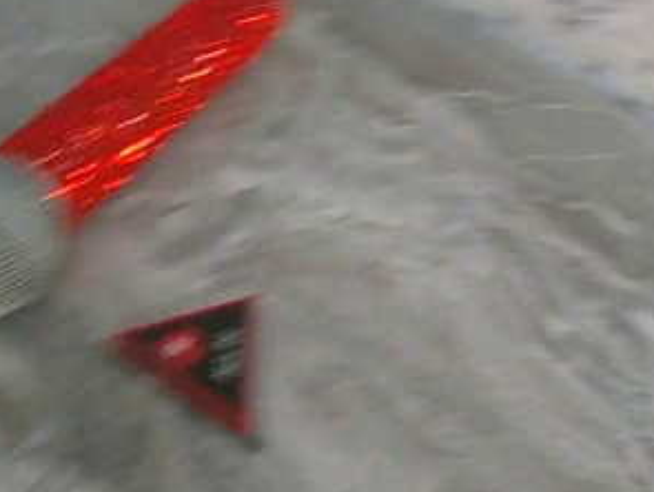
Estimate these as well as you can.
Input: In this picture, how far from the camera is the red cylinder seen at <145, 96>? Reply in plain English.
Output: About 13.5 in from the camera.
Input: I need the actual distance from the point at <207, 318> to the red cylinder seen at <145, 96>, not the on-screen one. Reply in plain English.
Output: 3.6 in or so.
Input: How long would a straight line from the point at <482, 377> to the point at <80, 455> be? Reply in plain English.
Output: Estimated: 6.4 in.
Input: At what distance from the camera does the point at <80, 455> appear? Reply in plain English.
Output: That's 10.9 in.
Input: From where this photo was taken, how far away is the point at <207, 318>? Reply in plain English.
Output: Roughly 12.6 in from the viewpoint.
Input: The point at <650, 442> is how far from the point at <577, 74>? Reply in plain English.
Output: Around 10.4 in, point to point.
Input: Tell me: the point at <650, 442> or the point at <606, 58>, which is nearer the camera? Reply in plain English.
Output: Pretty sure it's the point at <650, 442>.
